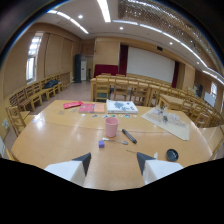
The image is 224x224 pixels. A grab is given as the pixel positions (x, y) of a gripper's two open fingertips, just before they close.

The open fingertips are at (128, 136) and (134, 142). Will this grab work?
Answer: No

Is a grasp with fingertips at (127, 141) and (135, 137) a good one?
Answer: Yes

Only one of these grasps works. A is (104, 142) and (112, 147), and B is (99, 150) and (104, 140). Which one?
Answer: B

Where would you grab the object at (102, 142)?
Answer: [[96, 145], [105, 145]]

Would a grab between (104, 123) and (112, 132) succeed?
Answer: Yes

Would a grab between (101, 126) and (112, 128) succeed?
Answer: No

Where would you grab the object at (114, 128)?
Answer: [[103, 126], [118, 129]]

